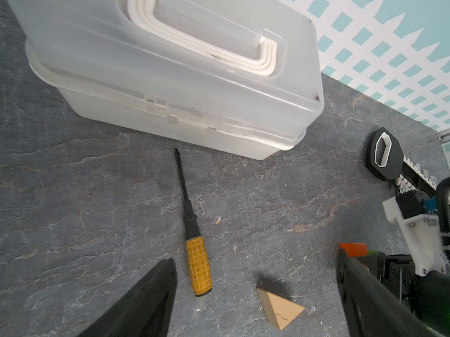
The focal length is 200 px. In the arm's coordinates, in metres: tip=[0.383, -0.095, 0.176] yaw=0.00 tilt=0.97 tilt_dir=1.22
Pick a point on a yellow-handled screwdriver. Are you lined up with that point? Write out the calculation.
Yellow-handled screwdriver: pixel (197, 264)
Spot straight below the gripper: (195, 263)
Gap right in the image ≈ 0.003 m
Gap up in the image ≈ -0.001 m
Image right, in the arm's axes = (cos(yaw), sin(yaw)) = (cos(0.00), sin(0.00)) = (1.000, 0.000)
Image up, in the arm's axes = (-sin(yaw), cos(yaw)) = (0.000, 1.000)
Move = gap right × image right + gap up × image up = 0.003 × (1.000, 0.000) + (-0.001) × (0.000, 1.000) = (0.003, -0.001) m
New position = tip + move = (0.383, -0.095) + (0.003, -0.001) = (0.386, -0.096) m
Length of the move = √(0.003² + (-0.001)²) = 0.003 m
Lined up (within 0.02 m)? 0.003 < 0.02, so yes
